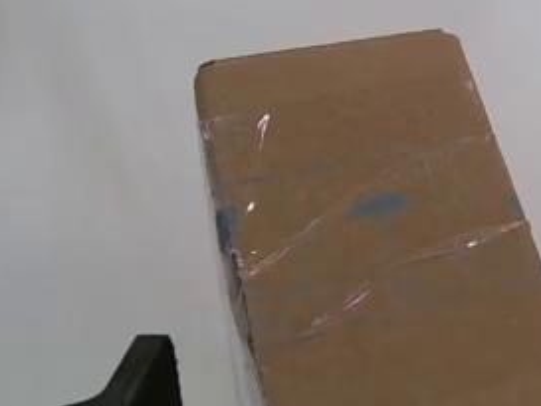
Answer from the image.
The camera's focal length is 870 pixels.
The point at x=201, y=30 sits 482 mm from the camera.
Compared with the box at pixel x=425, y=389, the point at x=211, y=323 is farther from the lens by 268 mm.
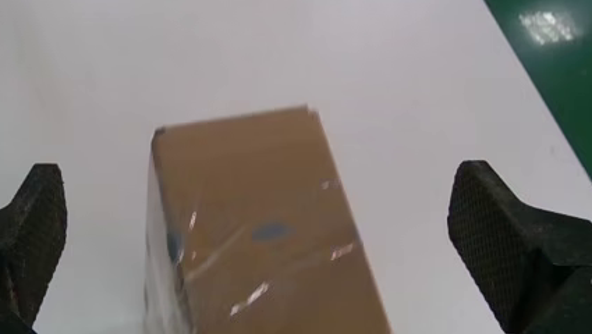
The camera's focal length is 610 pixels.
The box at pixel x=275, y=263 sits 161 mm from the camera.
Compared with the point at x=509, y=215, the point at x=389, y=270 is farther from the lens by 300 mm.
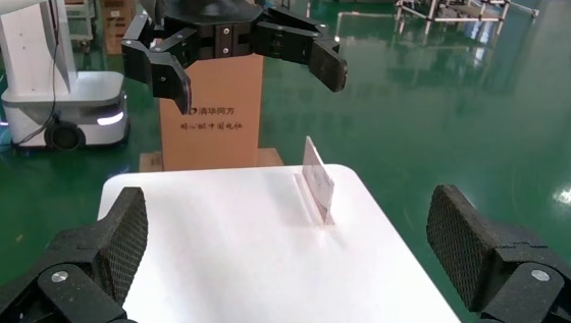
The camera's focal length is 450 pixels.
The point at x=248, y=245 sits 782 mm from the camera.
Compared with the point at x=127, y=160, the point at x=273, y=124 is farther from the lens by 734 mm.
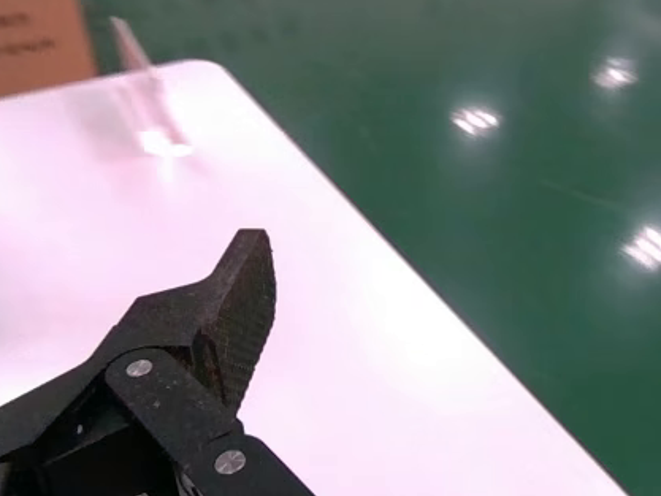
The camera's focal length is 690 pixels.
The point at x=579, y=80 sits 2257 mm from the camera.
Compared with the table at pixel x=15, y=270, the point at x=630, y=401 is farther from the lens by 653 mm.
